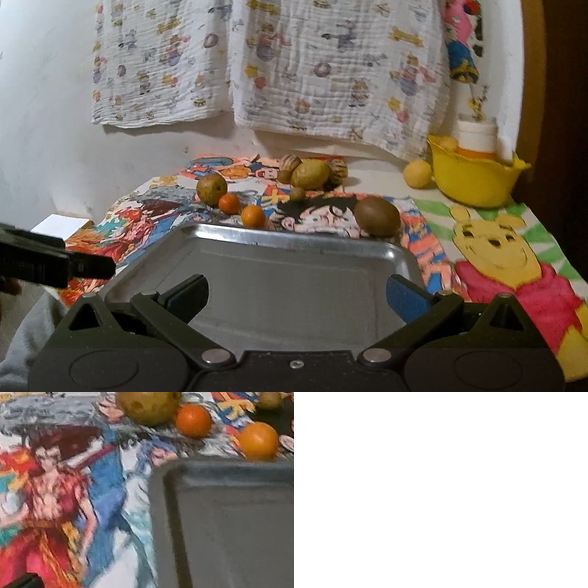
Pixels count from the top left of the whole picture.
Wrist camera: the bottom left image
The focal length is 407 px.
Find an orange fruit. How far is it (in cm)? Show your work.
Pixel: (258, 440)
Edge pixels: (237, 441), (278, 441)
Apparent size = 278 - 237 = 41 px
Real size ≈ 3.6 cm
Distance = focal length * real size / apparent size = 407 * 3.6 / 41 = 35.7 cm
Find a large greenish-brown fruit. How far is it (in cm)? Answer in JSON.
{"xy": [148, 397], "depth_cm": 35.8}
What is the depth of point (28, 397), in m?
0.390
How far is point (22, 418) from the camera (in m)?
0.358
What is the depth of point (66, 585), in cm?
23.1
